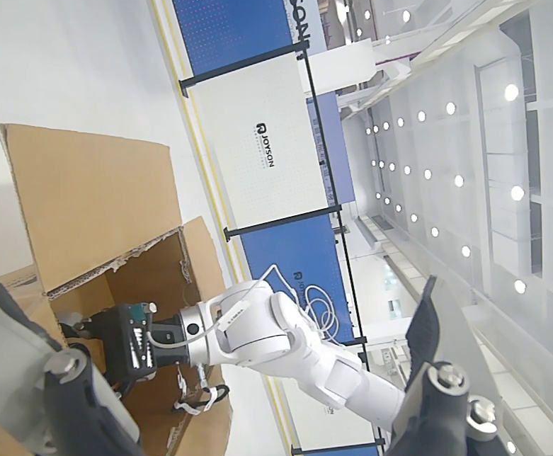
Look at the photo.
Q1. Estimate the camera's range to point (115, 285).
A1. The camera is 0.55 m from point (115, 285).

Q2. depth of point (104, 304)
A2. 0.53 m or so.

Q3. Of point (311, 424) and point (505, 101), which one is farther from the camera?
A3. My answer is point (505, 101).

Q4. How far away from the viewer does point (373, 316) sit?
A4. Around 6.33 m.

